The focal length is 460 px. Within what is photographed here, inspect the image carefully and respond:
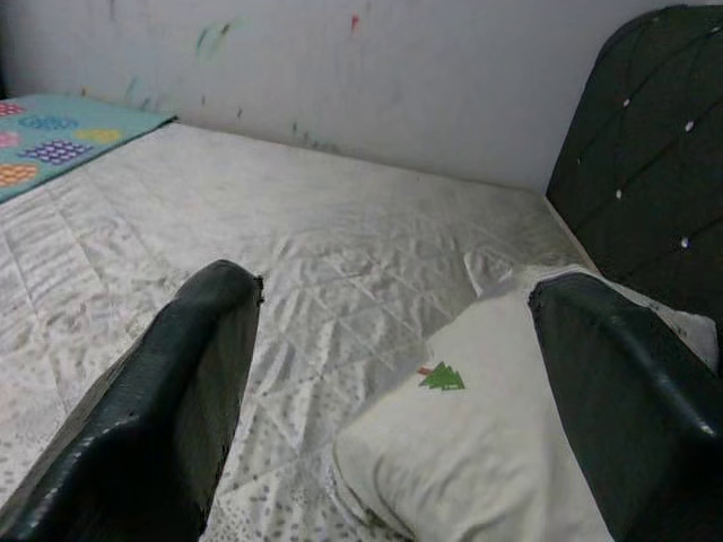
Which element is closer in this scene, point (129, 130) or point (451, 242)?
point (451, 242)

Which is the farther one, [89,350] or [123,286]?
[123,286]

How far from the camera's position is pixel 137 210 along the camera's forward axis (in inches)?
38.12

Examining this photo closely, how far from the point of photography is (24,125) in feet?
4.115

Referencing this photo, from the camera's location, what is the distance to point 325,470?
1.710 ft

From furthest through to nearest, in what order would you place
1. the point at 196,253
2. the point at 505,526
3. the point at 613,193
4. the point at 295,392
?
1. the point at 613,193
2. the point at 196,253
3. the point at 295,392
4. the point at 505,526

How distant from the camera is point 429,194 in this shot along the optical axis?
4.319 feet

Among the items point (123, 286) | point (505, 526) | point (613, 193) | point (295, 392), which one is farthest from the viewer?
point (613, 193)

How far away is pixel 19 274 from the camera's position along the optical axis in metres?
0.732

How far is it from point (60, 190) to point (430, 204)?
87.4 cm

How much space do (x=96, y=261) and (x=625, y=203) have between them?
1.071 metres

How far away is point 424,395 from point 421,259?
54.0 cm

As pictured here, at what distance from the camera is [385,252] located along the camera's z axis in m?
0.984

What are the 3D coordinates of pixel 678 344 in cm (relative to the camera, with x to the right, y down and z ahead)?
(4.9, 1.2, 7.0)

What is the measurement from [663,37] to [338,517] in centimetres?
116.0

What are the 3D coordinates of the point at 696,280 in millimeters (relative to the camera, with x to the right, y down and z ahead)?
(566, 21, 774)

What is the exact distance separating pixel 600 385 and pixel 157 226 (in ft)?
3.158

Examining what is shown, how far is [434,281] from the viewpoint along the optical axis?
91.6cm

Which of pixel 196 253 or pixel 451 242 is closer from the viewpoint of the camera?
pixel 196 253

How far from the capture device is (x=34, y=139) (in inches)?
46.89

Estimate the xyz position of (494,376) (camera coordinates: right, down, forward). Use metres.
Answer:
(0.137, 0.111, 0.471)

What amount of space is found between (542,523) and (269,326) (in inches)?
18.28

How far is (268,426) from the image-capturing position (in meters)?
0.557
